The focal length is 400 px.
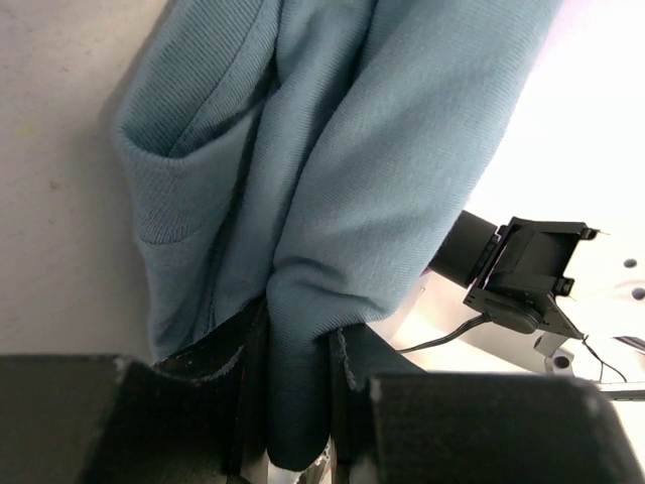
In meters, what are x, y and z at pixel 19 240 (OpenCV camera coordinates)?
(-0.055, -0.001, 0.071)

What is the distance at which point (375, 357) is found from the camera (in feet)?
0.265

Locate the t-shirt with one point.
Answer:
(343, 202)

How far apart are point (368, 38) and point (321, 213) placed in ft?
0.158

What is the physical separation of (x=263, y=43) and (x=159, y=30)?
29 millimetres

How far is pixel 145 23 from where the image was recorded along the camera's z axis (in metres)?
0.070

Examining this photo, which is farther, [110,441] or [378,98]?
[378,98]

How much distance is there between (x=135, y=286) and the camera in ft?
0.337

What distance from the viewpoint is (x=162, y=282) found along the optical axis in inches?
4.30

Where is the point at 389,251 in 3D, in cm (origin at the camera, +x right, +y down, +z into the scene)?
(1.9, 0.2, 10.7)

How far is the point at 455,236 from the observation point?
33.9 cm

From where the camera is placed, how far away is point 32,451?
0.097 feet

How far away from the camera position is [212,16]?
7.9cm

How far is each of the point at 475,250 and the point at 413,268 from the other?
9.67 inches

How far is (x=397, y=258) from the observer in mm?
108

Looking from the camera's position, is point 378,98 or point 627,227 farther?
point 627,227

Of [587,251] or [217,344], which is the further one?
[587,251]

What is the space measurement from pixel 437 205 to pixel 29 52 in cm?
9.0
